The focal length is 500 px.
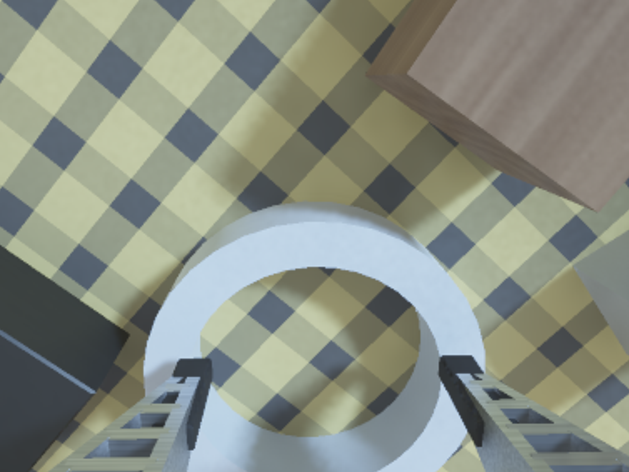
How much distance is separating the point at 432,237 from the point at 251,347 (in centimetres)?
7.1

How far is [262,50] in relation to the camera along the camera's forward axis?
145 millimetres

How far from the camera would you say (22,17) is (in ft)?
0.452

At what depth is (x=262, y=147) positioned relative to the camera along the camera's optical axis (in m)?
0.153

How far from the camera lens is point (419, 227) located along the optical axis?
16.3 centimetres

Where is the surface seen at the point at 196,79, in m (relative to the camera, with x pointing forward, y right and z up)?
(0.146, -0.035, 0.046)

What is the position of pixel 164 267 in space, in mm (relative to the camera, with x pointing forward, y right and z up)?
(162, -49, -10)

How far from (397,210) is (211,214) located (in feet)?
0.194

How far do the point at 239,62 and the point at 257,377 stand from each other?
0.105 meters

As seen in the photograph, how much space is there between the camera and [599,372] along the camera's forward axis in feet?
0.603

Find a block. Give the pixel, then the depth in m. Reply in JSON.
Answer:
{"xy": [561, 45], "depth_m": 0.099}

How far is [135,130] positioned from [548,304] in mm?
145

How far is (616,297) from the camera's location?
0.496 feet

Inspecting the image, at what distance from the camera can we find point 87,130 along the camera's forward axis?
0.148 meters

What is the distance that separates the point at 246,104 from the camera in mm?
149
